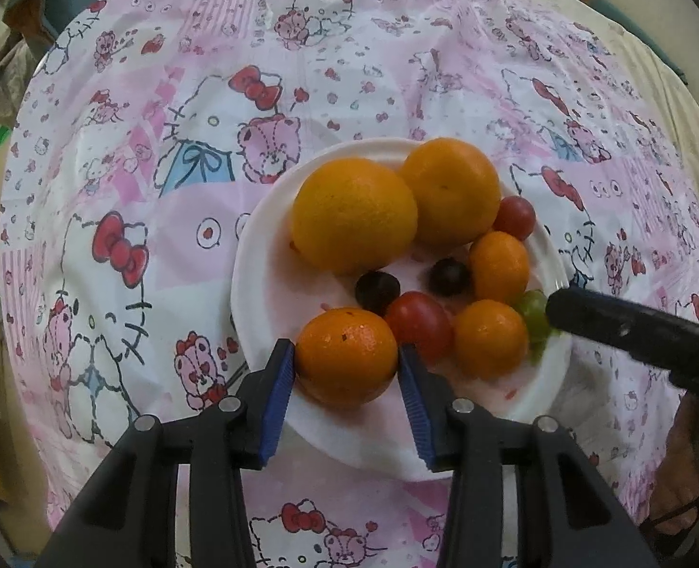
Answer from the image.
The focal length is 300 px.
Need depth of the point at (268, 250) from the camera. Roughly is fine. 6 in
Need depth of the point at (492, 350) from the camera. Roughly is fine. 5 in
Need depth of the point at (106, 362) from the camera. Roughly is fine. 4 in
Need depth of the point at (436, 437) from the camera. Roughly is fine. 3 in
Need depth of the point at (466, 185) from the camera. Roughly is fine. 5 in
